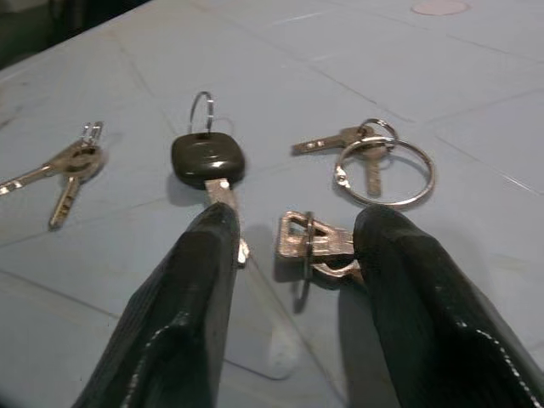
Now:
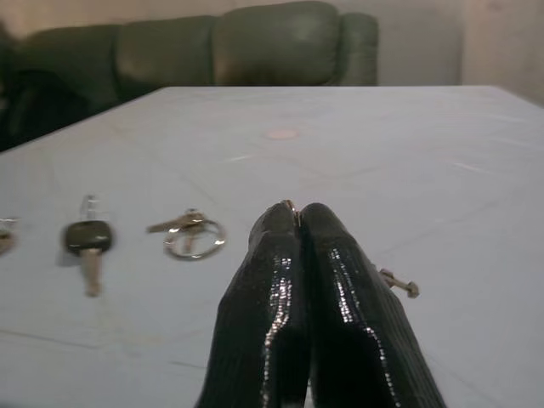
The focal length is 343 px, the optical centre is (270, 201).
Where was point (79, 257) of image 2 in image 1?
[202, 191]
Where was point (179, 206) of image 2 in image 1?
[331, 112]
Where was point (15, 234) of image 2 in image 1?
[102, 147]
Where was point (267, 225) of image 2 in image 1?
on the gripper
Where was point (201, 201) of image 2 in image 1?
[364, 105]
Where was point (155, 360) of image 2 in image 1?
out of view
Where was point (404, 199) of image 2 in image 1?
out of view
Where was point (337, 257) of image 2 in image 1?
on the gripper
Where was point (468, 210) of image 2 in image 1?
out of view
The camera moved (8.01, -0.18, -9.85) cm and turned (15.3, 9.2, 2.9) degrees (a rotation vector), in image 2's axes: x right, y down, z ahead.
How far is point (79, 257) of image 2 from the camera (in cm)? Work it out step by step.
Same point in image 1: (202, 191)
Lens distortion: small
With the camera's turn undone = (202, 191) rotated by (-15.3, -9.2, -2.9) degrees = (141, 291)
Parallax in x = 141 − 79 = 62 px
Pixels from centre = 141 − 270 = -129 px
Depth = (focal length × move right − pixels from centre × move ahead) / parallax = (343 × 8.01 − (-129) × (-9.85)) / 62 = (2747.43 − 1270.65) / 62 = 1476.78 / 62 = 23.8 cm
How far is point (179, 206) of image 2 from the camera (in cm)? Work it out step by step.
Same point in image 1: (331, 112)
Lens distortion: small
With the camera's turn undone = (331, 112) rotated by (-15.3, -9.2, -2.9) degrees = (272, 205)
Parallax in x = 272 − 179 = 93 px
Pixels from centre = 272 − 270 = 2 px
Depth = (focal length × move right − pixels from centre × move ahead) / parallax = (343 × 8.01 − 2 × (-9.85)) / 93 = (2747.43 − (-19.7)) / 93 = 2767.13 / 93 = 29.8 cm
